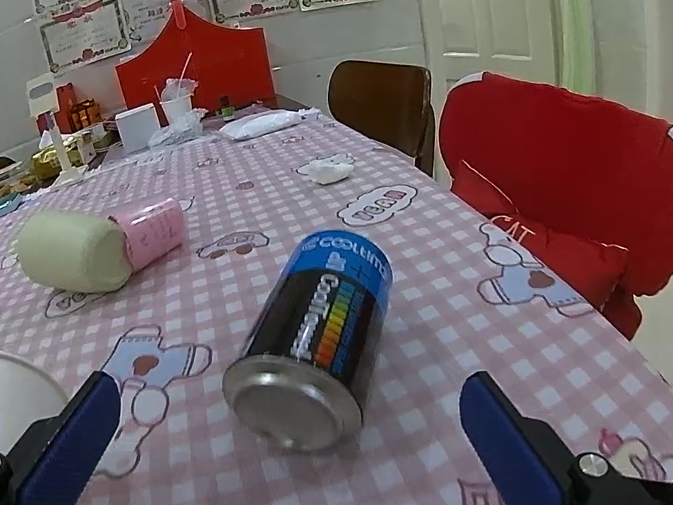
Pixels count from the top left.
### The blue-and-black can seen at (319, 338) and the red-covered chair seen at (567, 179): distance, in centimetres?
43.7 cm.

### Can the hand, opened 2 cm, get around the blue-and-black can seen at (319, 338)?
No.

